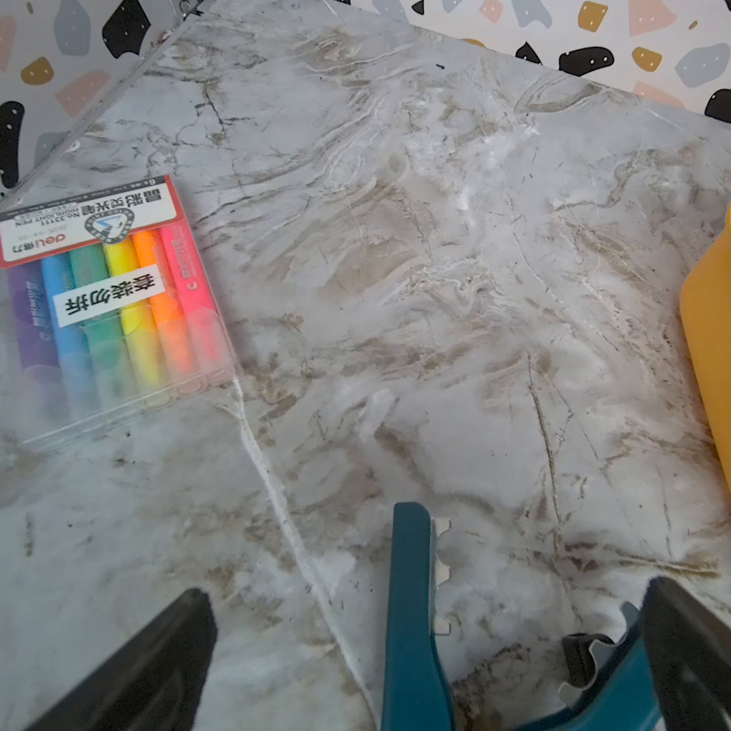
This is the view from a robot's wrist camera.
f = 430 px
**Question:** Gripper needs to face the highlighter packet. What's the shift across and up/down? (in millimetres)
**Answer:** left by 158, up by 18

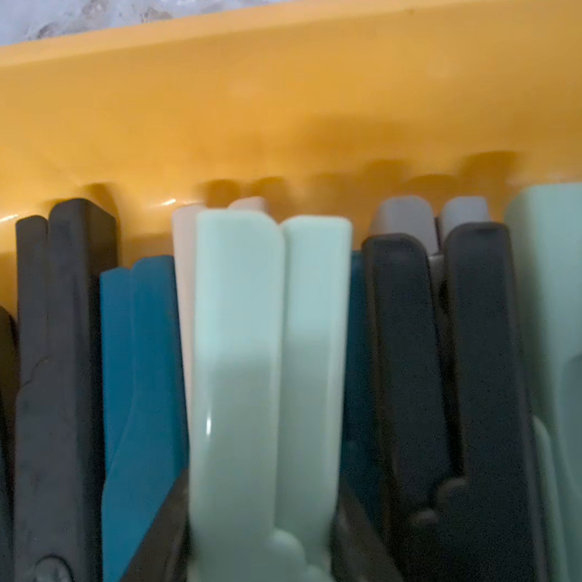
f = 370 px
**Question:** Gripper needs to face the mint green pruning pliers seen at (254, 349). What's the shift across and up/down? (in millimetres)
**Answer:** left by 2, up by 46

